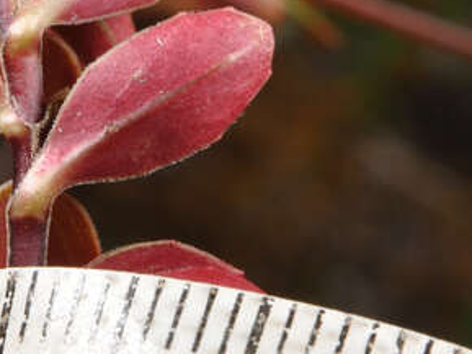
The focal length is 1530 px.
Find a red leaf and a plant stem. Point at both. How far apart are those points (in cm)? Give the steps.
Red leaf: pixel (152, 103), depth ≈ 6.0 cm
Plant stem: pixel (10, 56), depth ≈ 6.2 cm
Gap in the image plane ≈ 0.6 cm
Depth gap = 6.2 - 6.0 = 0.2 cm
Total distance = sqrt(gap in the image plane^2 + depth gap^2) = sqrt(0.6^2 + 0.2^2) = 0.6 cm
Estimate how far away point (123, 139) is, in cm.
6.1
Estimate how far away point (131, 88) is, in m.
0.061
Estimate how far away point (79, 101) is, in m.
0.061
